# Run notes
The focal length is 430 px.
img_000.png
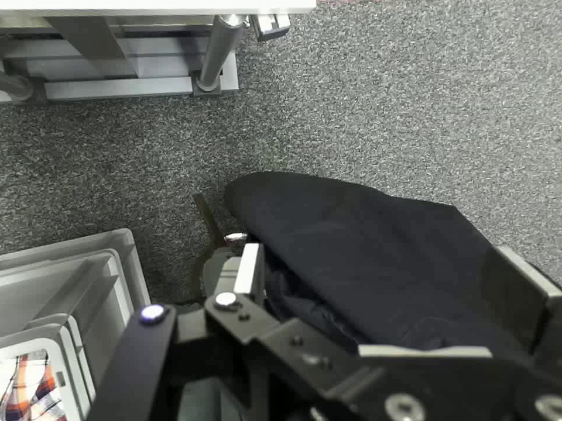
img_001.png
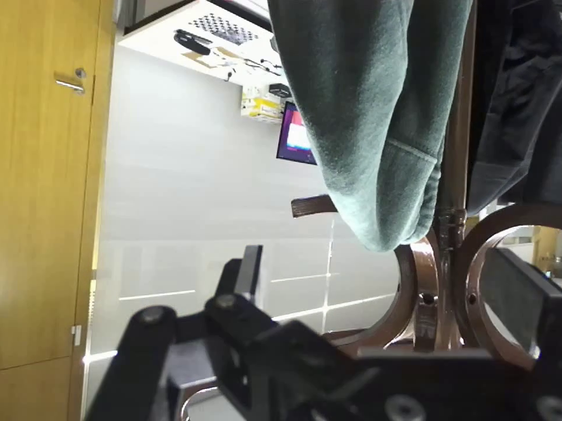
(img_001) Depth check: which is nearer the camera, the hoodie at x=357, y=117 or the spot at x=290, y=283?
hoodie at x=357, y=117
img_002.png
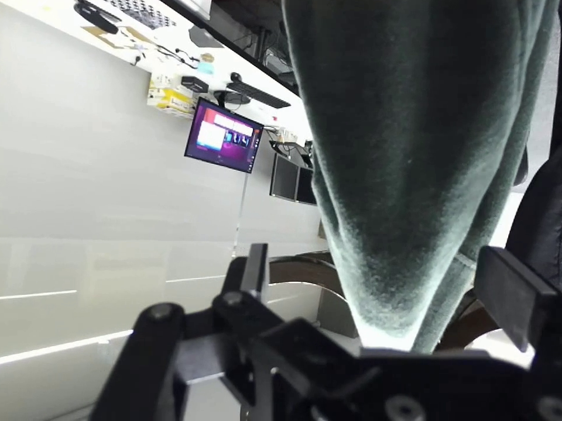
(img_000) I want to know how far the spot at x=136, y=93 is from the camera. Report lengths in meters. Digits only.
1.08
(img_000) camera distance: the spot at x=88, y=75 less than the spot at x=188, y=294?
Yes
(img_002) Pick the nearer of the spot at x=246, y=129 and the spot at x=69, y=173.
spot at x=69, y=173
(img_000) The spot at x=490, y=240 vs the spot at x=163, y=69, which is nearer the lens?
spot at x=163, y=69
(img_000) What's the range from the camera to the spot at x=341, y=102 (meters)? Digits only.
1.29
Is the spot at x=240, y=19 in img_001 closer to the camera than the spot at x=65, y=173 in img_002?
Yes
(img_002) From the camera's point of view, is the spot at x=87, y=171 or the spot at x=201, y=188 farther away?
spot at x=201, y=188
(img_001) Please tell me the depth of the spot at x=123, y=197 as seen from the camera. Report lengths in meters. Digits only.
1.94
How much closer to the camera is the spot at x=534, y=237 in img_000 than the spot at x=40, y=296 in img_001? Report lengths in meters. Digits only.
0.23
